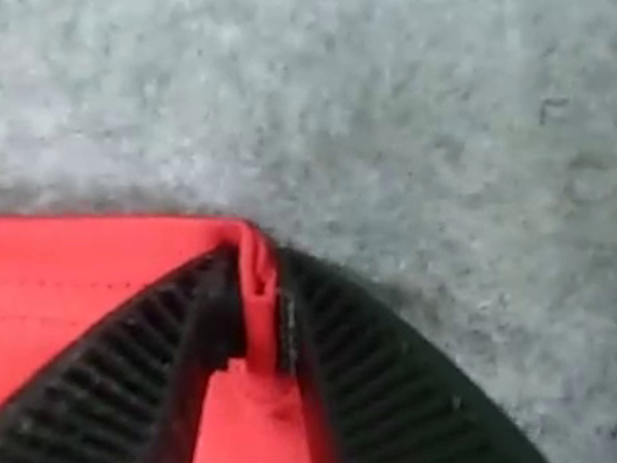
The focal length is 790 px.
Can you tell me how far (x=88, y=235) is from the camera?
4.55 inches

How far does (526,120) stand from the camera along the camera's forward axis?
0.107 meters

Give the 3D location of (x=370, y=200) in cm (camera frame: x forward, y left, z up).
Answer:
(11.4, -0.9, 0.4)

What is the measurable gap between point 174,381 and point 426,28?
5.5cm

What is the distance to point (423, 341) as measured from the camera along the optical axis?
0.104 metres

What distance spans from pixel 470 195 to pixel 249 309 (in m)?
0.035

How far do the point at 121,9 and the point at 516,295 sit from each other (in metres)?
0.069

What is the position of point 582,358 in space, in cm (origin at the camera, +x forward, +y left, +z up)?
(12.3, -4.1, -1.9)

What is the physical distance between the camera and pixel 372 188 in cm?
11.3

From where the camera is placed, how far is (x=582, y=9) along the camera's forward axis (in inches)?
3.95

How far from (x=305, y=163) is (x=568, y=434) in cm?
6.1

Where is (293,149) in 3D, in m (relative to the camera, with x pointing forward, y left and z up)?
(0.111, 0.002, 0.011)

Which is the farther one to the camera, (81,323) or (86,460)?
(81,323)

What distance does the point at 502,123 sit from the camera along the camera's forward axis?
10.8cm

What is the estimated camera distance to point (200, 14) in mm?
103

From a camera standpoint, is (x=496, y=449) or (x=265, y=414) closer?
(x=496, y=449)

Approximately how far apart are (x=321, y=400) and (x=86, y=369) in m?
0.029

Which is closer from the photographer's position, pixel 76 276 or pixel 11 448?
pixel 11 448

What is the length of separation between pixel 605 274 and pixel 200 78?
6.4 centimetres

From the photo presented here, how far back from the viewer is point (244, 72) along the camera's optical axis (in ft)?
0.349

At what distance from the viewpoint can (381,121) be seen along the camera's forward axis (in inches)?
4.27
